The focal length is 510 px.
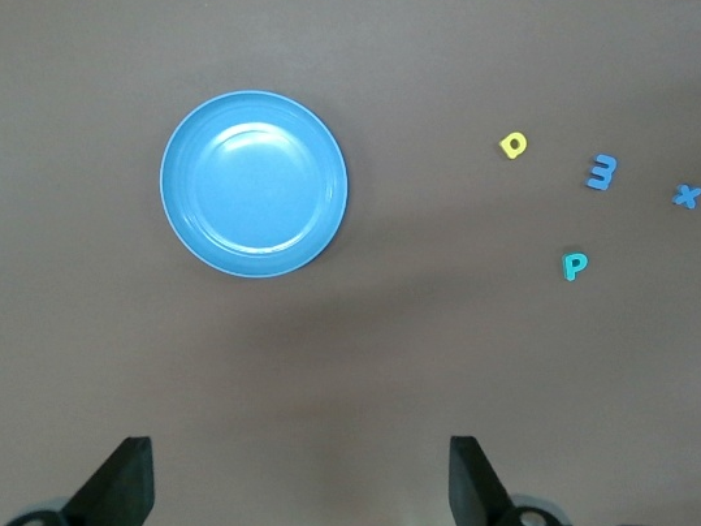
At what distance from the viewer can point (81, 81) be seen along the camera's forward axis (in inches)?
20.24

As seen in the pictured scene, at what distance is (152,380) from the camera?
0.601 meters

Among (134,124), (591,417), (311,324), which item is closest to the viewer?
(134,124)

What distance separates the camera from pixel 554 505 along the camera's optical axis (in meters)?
0.674

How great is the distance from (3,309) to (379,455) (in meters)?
0.484

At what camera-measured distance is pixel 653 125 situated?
1.837 feet

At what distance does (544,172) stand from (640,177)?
0.366 ft

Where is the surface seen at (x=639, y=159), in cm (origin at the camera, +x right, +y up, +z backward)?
(32.2, 11.6, -56.8)

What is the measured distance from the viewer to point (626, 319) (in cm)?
61.5

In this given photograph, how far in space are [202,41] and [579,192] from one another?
44.2cm

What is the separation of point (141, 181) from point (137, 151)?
32 millimetres

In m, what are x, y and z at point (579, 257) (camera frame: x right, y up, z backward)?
(0.263, 0.007, -0.585)

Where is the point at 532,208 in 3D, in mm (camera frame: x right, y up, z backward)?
(206, 61, -575)

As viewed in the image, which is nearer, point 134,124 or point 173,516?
point 134,124

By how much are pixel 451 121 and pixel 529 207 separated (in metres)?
0.133

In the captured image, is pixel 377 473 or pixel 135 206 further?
pixel 377 473

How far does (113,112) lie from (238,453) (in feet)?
1.405

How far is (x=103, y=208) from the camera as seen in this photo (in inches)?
21.57

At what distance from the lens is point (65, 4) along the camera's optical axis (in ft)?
1.625

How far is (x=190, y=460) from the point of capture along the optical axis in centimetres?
62.9

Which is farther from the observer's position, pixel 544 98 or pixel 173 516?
pixel 173 516

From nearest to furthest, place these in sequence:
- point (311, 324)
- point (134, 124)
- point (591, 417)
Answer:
point (134, 124)
point (311, 324)
point (591, 417)

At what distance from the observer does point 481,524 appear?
119mm
